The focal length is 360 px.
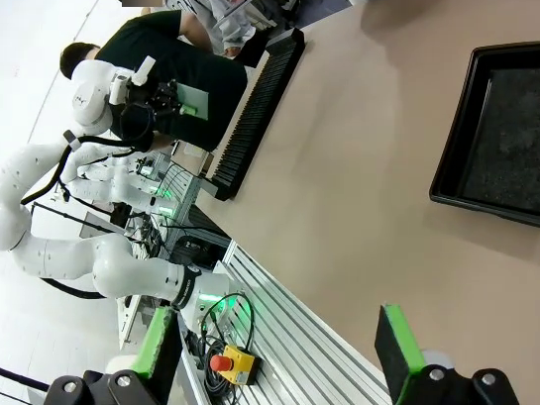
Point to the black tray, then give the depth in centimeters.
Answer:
[503,136], 29.5 centimeters

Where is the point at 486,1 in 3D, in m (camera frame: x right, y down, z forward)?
(0.298, -0.279, 0.370)

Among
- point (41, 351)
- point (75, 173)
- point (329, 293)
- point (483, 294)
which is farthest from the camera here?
point (41, 351)

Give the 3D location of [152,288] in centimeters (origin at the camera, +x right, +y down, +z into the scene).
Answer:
(-32.2, 23.5, 92.0)

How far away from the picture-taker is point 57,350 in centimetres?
309.6

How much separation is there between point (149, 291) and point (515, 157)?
905mm

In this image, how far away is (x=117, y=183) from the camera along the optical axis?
1.962 m

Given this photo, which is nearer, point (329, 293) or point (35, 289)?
point (329, 293)

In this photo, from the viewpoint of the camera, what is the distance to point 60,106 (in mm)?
4253

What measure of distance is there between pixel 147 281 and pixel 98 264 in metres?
0.140

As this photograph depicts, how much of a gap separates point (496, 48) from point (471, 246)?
0.219 meters

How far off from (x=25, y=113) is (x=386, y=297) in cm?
529.2

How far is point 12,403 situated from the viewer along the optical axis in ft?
6.851

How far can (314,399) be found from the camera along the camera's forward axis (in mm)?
585

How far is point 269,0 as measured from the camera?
356.0cm

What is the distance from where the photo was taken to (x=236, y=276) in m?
1.030

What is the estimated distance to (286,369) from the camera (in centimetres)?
68.4

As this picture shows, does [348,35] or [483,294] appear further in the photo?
[348,35]
